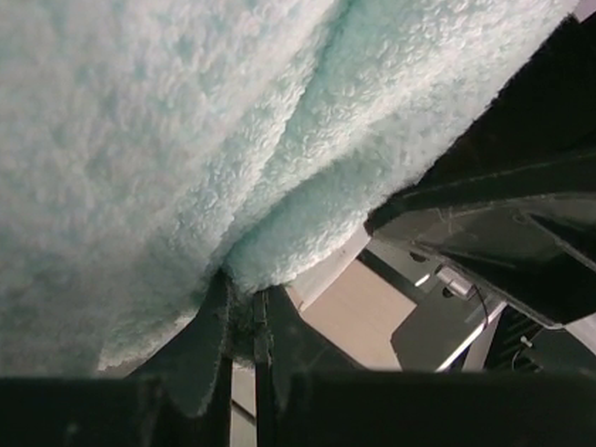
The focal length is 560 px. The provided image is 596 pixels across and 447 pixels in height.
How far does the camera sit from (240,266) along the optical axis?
0.131 m

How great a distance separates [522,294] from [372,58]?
98mm

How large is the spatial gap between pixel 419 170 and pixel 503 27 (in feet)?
0.125

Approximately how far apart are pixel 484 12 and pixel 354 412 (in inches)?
3.59

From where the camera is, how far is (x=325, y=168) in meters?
0.132

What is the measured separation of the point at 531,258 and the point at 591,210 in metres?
0.026

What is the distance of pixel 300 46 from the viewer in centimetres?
10.2

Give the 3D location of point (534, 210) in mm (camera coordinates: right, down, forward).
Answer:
(59, -3, 144)

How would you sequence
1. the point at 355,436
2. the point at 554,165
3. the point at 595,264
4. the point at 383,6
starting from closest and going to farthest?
1. the point at 355,436
2. the point at 383,6
3. the point at 554,165
4. the point at 595,264

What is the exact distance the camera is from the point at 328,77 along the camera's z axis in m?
0.112

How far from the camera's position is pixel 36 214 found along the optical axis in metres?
0.076

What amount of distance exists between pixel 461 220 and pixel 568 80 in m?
0.073

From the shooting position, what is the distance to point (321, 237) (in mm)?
134

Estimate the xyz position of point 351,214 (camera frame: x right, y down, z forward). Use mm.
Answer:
(12, -2, 134)

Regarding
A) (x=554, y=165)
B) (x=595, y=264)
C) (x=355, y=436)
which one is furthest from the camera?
(x=595, y=264)

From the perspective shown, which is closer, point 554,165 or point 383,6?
point 383,6

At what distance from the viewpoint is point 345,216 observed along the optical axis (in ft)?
0.438

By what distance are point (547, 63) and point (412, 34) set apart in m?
0.100

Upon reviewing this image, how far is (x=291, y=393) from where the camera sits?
0.041 meters

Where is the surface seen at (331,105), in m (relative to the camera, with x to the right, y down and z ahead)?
(0.007, -0.024, 0.115)

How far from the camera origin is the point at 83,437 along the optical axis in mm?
31

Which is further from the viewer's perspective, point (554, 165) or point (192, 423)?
point (554, 165)

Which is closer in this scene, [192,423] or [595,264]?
[192,423]
